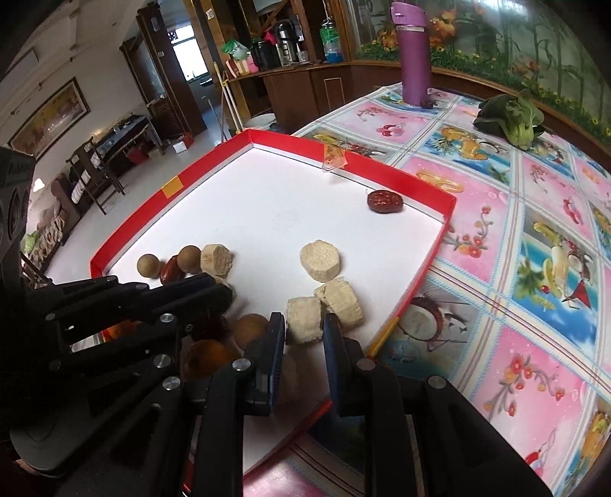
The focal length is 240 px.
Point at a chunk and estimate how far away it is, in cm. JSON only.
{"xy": [336, 294], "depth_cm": 12.9}
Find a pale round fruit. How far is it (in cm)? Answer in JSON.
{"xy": [149, 266], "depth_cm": 17.1}
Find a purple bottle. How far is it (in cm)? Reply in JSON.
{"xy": [419, 90], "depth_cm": 31.6}
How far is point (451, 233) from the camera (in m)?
0.163
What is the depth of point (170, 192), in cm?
23.2
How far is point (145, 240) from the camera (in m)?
0.219
